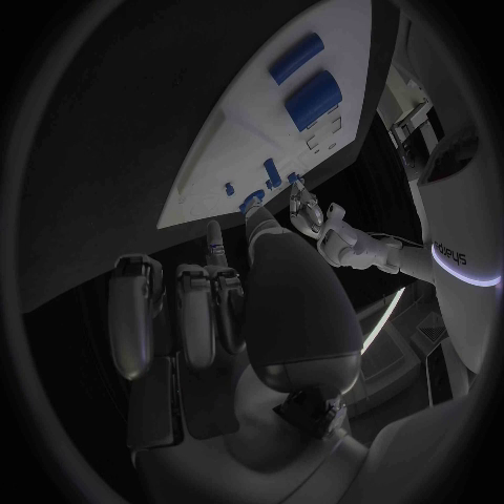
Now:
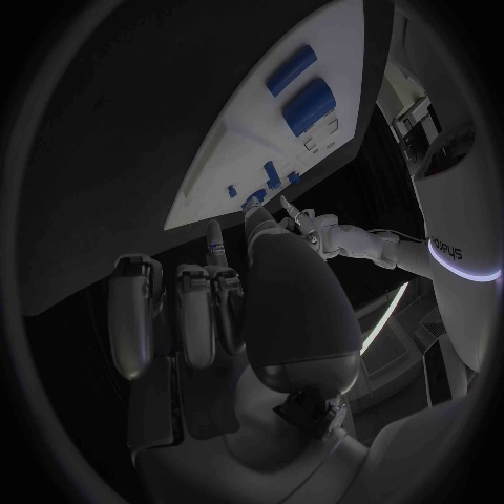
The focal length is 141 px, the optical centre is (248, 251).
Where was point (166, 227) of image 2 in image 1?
[159, 225]
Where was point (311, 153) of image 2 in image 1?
[312, 153]
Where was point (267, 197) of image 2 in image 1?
[266, 198]
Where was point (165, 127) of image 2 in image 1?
[158, 114]
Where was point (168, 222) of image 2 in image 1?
[162, 219]
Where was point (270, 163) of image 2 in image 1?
[270, 160]
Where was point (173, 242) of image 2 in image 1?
[168, 241]
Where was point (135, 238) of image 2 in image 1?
[128, 236]
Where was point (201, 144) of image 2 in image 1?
[197, 135]
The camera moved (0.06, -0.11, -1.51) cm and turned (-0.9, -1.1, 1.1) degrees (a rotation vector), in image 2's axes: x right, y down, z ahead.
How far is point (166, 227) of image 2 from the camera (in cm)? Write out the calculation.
In image 1: (159, 225)
Lens distortion: too large to triangulate
Estimated depth ≈ 25.8 cm
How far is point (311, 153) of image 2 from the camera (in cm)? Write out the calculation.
In image 1: (312, 153)
Lens distortion: too large to triangulate
Estimated depth ≈ 28.7 cm
